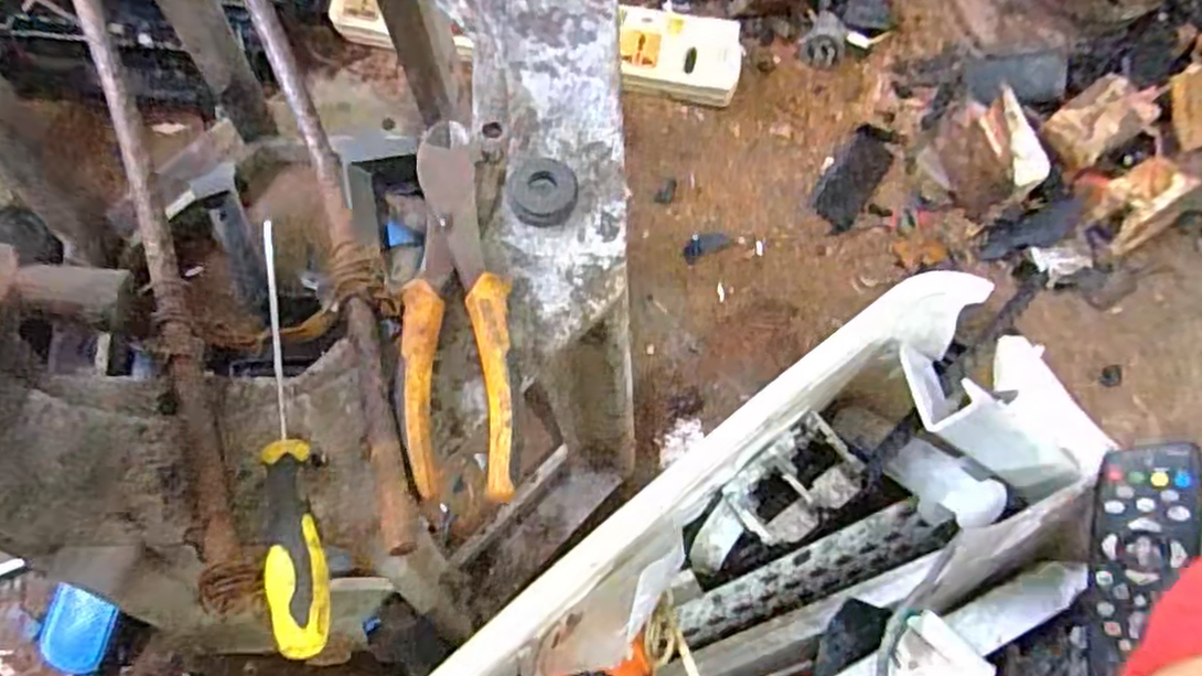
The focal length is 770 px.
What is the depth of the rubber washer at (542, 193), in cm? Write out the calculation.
Opposite edges: (505, 193), (578, 193)
Physical span across the view ≈ 3.4 cm
Span in pixels = 578 - 505 = 73 px
Distance = focal length * physical span / span in pixels = 770 * 3.4 / 73 = 35.9 cm
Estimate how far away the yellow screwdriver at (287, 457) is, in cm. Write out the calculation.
Opposite edges: (271, 222), (298, 662)
Physical span across the view ≈ 18.2 cm
Span in pixels = sqrt((298 - 271)^2 + (662 - 222)^2) = 441 px
Distance = focal length * physical span / span in pixels = 770 * 18.2 / 441 = 31.8 cm
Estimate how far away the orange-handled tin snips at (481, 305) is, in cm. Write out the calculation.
Opposite edges: (424, 132), (438, 494)
Physical span across the view ≈ 15.6 cm
Span in pixels = sqrt((438 - 424)^2 + (494 - 132)^2) = 362 px
Distance = focal length * physical span / span in pixels = 770 * 15.6 / 362 = 33.2 cm
